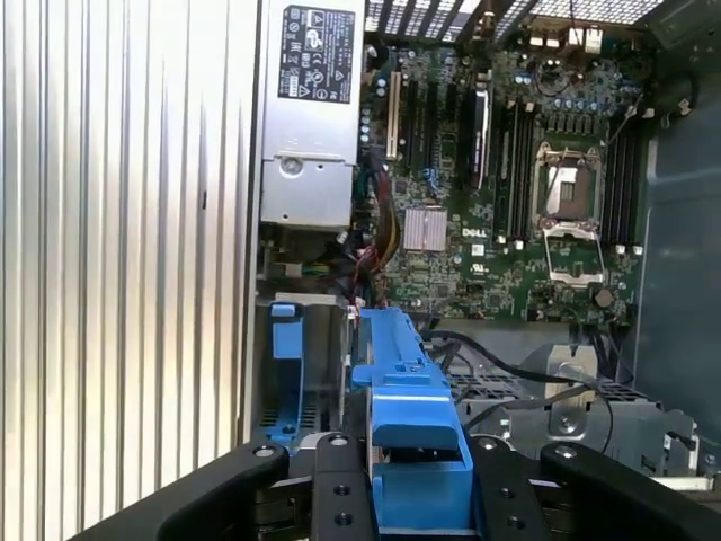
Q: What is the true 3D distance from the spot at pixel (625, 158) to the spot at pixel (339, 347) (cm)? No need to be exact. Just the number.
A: 39
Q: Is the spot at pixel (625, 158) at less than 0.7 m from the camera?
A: yes
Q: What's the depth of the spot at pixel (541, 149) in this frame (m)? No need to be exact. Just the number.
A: 0.48
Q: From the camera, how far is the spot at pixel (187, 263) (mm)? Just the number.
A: 486
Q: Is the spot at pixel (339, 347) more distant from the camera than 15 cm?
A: yes
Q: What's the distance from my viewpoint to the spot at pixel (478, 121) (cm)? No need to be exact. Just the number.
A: 41
